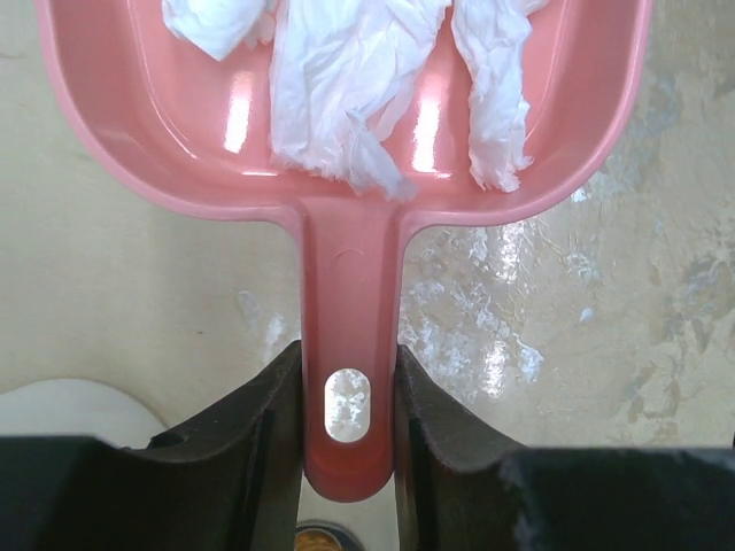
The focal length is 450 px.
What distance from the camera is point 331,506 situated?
0.309m

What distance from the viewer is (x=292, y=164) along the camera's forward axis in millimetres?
130

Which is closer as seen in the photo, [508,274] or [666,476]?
[666,476]

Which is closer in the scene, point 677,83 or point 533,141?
point 533,141

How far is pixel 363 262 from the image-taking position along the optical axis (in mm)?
118

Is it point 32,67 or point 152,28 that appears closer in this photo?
point 152,28

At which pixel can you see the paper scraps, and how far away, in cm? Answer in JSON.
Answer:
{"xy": [334, 92], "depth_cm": 12.4}

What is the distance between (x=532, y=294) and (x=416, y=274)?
0.076 meters

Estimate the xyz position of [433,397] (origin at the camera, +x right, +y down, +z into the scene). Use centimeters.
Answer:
(1.3, 2.5, 9.6)

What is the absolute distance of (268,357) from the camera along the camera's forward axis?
29.9 centimetres

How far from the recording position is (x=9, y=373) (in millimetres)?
306

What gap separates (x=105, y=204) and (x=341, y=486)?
0.261 metres

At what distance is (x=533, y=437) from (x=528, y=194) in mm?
231

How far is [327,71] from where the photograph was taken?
12.3 centimetres

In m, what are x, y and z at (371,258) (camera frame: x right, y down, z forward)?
(-0.001, -0.005, 0.117)

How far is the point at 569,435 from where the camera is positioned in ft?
0.978

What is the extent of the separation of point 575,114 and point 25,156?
0.332 meters

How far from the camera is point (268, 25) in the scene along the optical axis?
0.412ft
